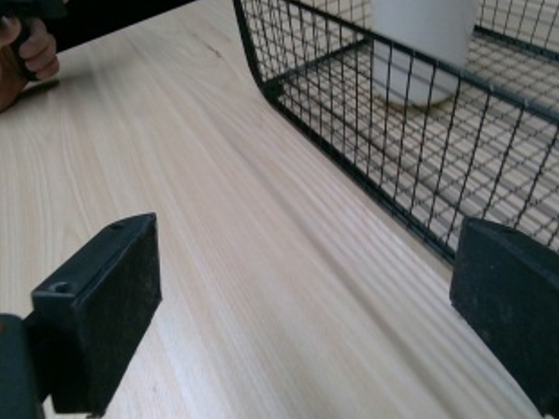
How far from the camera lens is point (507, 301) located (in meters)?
0.076

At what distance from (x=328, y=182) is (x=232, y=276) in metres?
0.092

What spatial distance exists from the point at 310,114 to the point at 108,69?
0.279 meters

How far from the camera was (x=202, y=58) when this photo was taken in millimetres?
428

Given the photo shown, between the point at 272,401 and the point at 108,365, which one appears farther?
the point at 272,401

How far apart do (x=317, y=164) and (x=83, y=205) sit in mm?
178

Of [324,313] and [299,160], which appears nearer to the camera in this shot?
[324,313]

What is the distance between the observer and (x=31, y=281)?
24.8 cm

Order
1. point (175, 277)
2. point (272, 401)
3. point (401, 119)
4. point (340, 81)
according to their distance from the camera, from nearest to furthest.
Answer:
point (272, 401) → point (175, 277) → point (401, 119) → point (340, 81)

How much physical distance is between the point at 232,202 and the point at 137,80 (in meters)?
0.238

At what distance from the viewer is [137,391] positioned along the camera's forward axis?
19.0 cm

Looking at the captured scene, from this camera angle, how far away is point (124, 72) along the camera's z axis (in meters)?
0.437

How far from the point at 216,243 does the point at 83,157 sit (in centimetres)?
17.3

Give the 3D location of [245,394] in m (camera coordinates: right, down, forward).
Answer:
(-0.016, 0.087, 0.182)

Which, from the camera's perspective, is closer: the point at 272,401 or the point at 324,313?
the point at 272,401

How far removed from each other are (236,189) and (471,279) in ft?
0.673

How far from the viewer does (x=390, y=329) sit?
0.631 ft

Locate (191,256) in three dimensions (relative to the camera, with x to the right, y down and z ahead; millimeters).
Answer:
(-55, 29, 242)

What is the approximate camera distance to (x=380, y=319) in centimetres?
19.7

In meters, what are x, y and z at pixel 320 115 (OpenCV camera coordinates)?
(0.033, -0.075, 0.312)

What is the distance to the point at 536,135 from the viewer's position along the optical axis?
10.26 inches

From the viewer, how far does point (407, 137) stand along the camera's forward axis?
0.922 feet

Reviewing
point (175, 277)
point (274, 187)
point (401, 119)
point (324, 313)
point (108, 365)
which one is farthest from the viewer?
point (401, 119)
